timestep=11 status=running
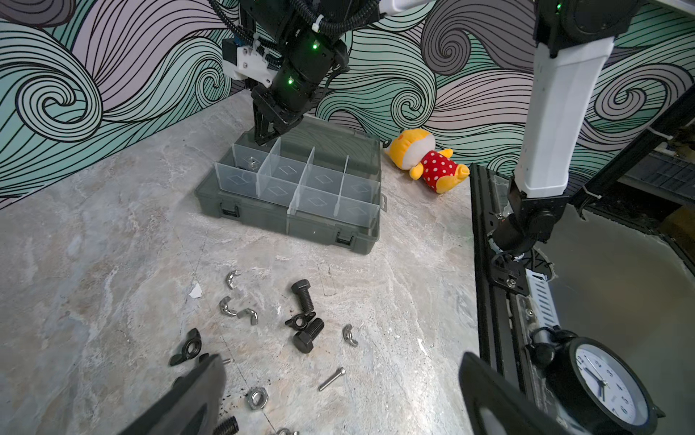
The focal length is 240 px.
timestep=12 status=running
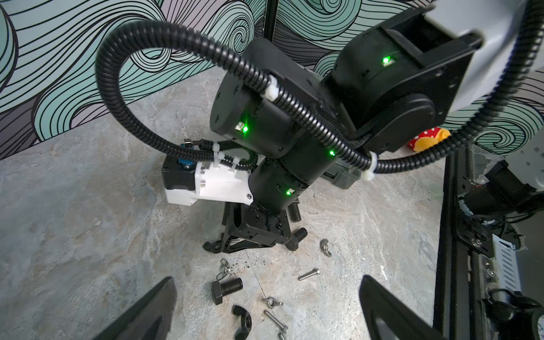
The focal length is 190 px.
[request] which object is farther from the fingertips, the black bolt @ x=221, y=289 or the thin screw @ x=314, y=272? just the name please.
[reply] The thin screw.
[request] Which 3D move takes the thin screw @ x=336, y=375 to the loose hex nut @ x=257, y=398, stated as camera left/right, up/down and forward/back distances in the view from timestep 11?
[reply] 85 mm left, then 6 mm down, then 28 mm back.
